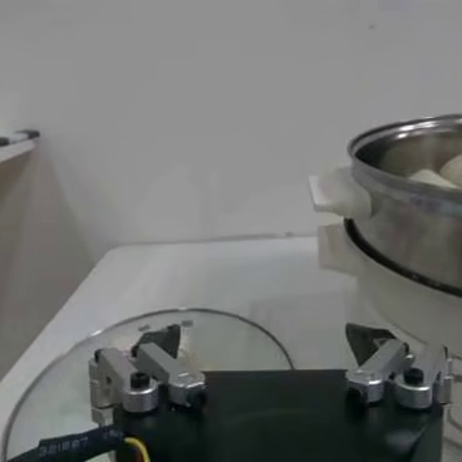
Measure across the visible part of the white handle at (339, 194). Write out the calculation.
Actual size ≈ 4.4 cm
Edge pixels: (311, 199), (366, 191)
Size in pixels = √((366 − 311)² + (199 − 191)²) = 56 px
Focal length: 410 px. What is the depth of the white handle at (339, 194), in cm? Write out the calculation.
Distance from the camera = focal length × actual size ÷ size in pixels = 410 × 4.4 ÷ 56 = 32.2 cm
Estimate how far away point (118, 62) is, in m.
0.638
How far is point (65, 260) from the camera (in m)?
0.780
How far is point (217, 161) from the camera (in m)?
0.689
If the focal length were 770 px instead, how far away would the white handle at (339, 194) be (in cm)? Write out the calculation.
Distance from the camera = focal length × actual size ÷ size in pixels = 770 × 4.4 ÷ 56 = 60.5 cm
